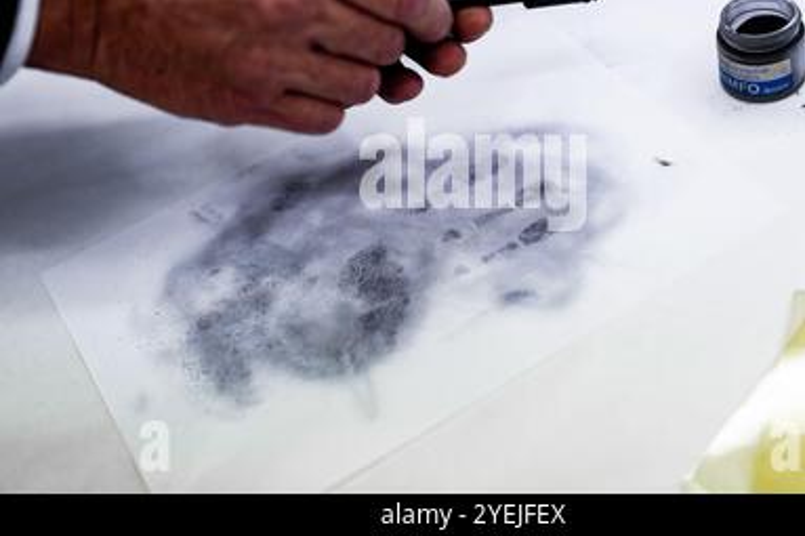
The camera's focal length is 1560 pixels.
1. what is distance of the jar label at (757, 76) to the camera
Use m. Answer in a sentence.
The depth is 0.624 m.
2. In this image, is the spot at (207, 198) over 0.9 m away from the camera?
No
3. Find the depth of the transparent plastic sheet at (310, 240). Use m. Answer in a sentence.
The camera is 0.621 m from the transparent plastic sheet at (310, 240).
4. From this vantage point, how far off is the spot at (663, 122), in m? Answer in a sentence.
The camera is 0.636 m from the spot at (663, 122).
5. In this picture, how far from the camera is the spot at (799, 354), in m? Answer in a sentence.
That's 0.554 m.
